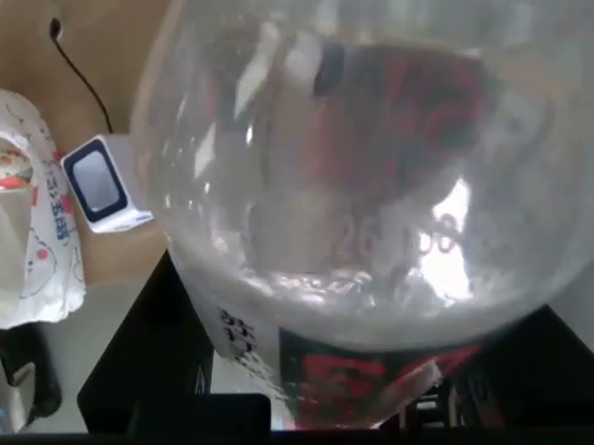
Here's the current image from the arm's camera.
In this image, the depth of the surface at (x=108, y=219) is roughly 49.8 centimeters.
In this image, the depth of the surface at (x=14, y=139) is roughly 54.1 centimeters.
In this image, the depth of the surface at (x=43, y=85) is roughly 63.7 centimeters.
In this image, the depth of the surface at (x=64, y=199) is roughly 56.2 centimeters.
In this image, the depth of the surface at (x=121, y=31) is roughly 54.2 centimeters.
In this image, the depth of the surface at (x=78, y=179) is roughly 50.8 centimeters.
